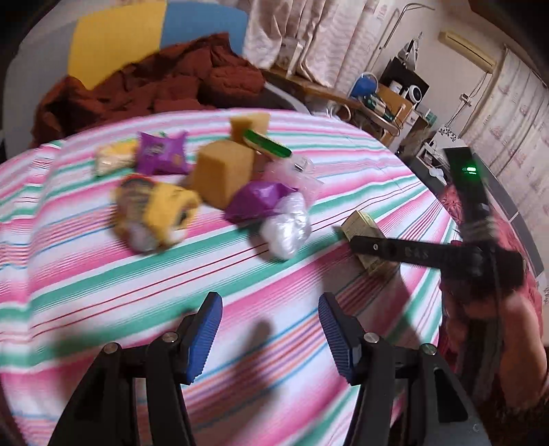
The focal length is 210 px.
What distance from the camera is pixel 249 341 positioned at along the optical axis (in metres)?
0.14

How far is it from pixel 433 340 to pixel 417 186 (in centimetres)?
46.4

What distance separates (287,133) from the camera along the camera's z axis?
37.6 centimetres

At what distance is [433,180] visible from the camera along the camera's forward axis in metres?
1.86

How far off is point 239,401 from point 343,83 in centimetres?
178.5

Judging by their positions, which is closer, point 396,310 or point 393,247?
point 393,247

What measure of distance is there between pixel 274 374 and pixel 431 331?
0.698 ft

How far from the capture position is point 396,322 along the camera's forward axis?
7.27 inches

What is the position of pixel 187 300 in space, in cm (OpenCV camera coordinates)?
(-6.2, 4.6, 14.6)

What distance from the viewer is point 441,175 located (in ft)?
5.88

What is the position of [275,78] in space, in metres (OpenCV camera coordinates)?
(0.027, -0.803, 0.822)

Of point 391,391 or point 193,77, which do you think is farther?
point 193,77

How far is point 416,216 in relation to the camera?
353 mm

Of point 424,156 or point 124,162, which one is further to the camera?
point 424,156

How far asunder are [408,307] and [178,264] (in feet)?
0.82

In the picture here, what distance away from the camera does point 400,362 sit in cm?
6.2

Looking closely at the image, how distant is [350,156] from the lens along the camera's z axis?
1.332 ft

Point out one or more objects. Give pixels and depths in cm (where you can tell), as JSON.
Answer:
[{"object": "crumpled clear bag", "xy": [287, 226]}, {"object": "purple packet", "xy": [161, 154], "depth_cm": 20.0}]
